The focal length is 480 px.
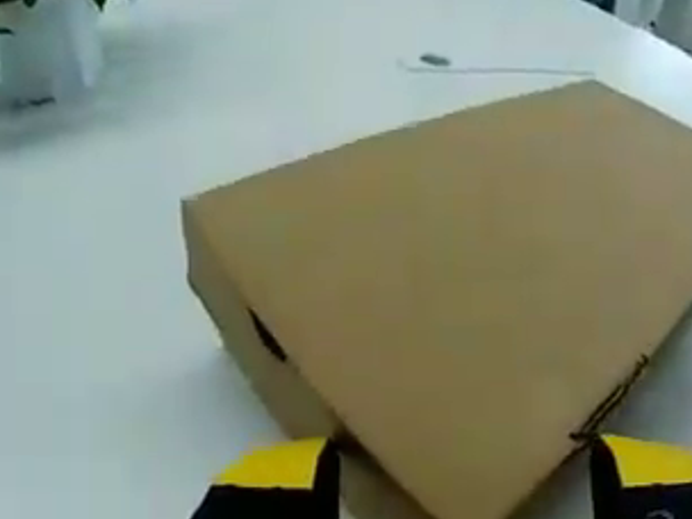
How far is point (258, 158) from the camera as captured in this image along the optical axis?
0.373 metres

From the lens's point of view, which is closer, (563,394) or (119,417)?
(563,394)

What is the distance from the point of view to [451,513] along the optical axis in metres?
0.093

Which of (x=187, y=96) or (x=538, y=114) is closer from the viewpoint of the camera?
(x=538, y=114)

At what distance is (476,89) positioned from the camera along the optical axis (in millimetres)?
490

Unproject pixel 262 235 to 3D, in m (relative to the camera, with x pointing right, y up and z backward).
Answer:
(-0.028, 0.008, -0.157)

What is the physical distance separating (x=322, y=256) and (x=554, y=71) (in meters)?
0.558

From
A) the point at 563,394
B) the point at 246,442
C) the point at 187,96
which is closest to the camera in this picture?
the point at 563,394

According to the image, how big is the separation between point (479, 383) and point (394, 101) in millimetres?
390

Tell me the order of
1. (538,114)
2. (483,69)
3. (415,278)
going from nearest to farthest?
(415,278) < (538,114) < (483,69)

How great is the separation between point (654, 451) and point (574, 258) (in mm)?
78

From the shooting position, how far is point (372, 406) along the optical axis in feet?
0.371

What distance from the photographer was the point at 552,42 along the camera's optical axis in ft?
2.229

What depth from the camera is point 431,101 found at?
18.26 inches

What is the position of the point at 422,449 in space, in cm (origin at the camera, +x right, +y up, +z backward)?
(1.6, -4.4, -10.4)

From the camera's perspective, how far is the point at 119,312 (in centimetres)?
25.6

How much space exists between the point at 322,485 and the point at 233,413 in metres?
0.129

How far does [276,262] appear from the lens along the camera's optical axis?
148 millimetres

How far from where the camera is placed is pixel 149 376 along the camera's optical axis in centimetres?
22.7

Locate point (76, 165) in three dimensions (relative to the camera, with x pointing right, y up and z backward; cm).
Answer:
(-23.9, 7.4, -36.5)

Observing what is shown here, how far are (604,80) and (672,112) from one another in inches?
4.32

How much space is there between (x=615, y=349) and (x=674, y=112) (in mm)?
571
